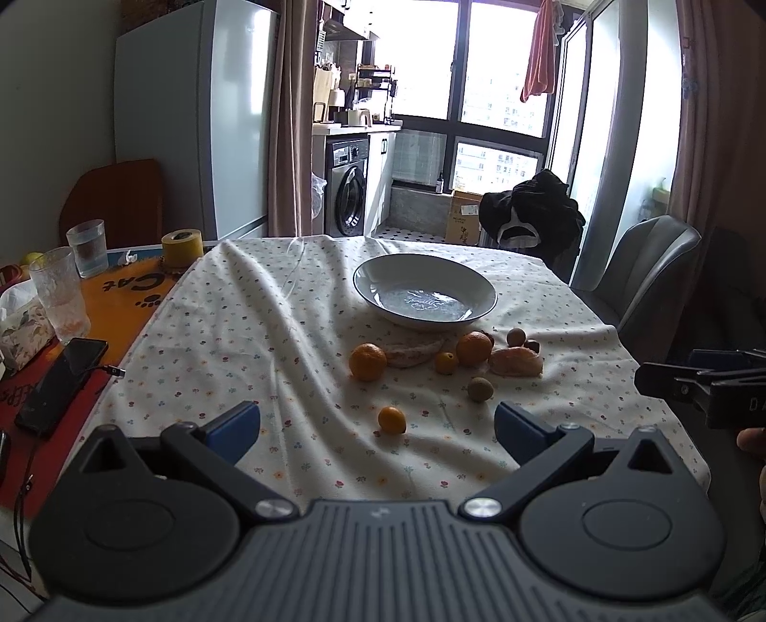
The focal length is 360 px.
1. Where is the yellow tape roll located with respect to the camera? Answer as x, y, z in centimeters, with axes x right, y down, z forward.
[-34.9, -12.9, 55.8]
